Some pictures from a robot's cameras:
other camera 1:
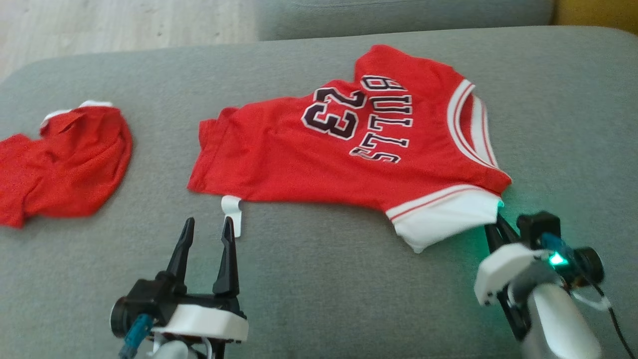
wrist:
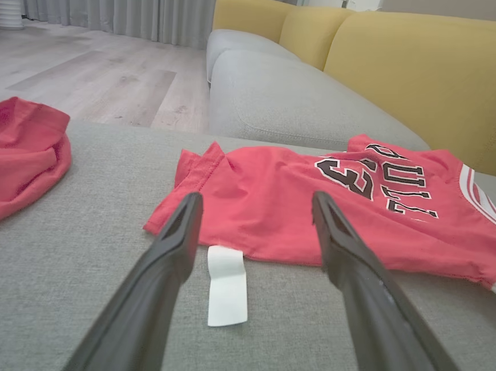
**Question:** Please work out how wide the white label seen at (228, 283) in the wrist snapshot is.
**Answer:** 0.025 m

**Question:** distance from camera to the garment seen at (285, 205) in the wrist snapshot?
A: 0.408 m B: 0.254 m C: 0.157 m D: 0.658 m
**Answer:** B

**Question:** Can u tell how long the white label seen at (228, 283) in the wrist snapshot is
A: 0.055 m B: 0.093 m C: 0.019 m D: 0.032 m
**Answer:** A

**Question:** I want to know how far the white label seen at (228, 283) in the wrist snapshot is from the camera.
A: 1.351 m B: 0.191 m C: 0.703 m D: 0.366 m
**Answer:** B

